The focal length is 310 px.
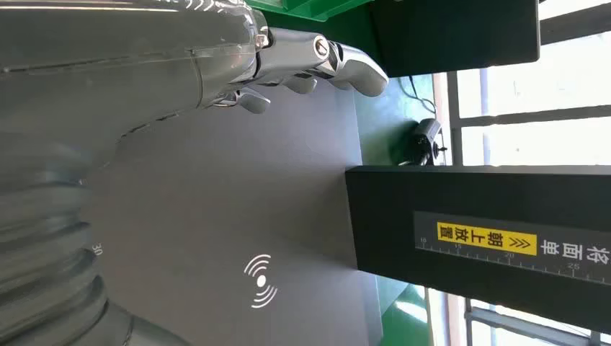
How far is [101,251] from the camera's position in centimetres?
16.7
